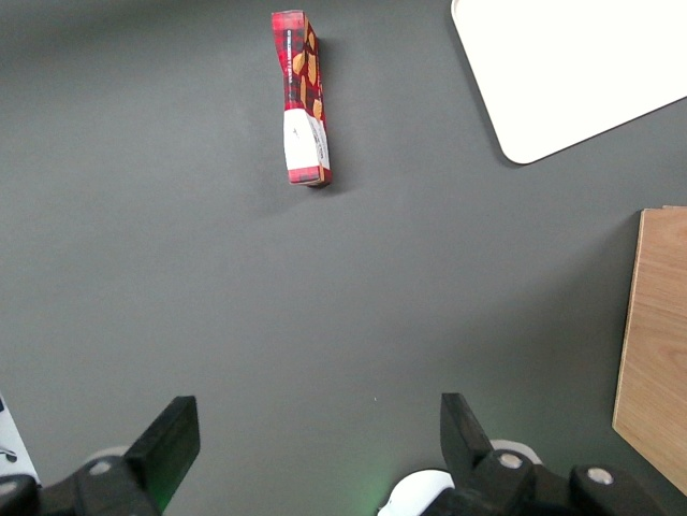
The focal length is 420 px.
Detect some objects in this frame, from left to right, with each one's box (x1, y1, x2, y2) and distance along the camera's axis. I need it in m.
- red snack box: [272, 11, 332, 186], 0.543 m
- white board: [451, 0, 687, 163], 0.595 m

